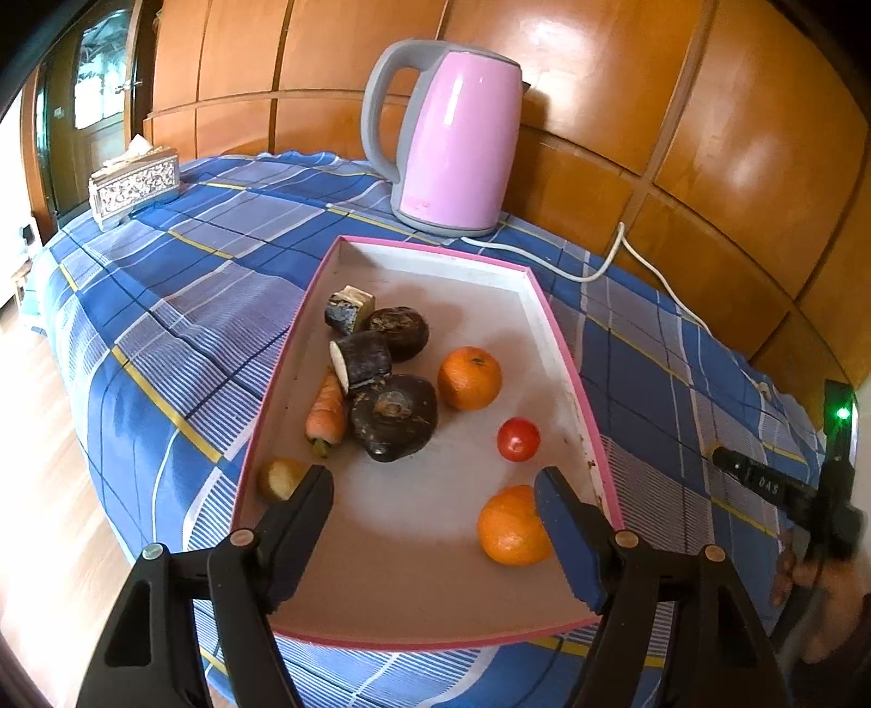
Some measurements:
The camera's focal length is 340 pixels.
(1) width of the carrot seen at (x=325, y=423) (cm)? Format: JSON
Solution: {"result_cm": 2}
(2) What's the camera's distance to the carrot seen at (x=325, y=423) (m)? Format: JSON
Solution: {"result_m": 0.16}
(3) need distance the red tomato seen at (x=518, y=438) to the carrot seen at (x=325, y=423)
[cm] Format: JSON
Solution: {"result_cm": 10}
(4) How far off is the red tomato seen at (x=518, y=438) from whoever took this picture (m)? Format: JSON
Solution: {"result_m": 0.18}
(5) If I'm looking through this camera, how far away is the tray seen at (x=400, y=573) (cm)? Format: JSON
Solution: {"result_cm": 14}
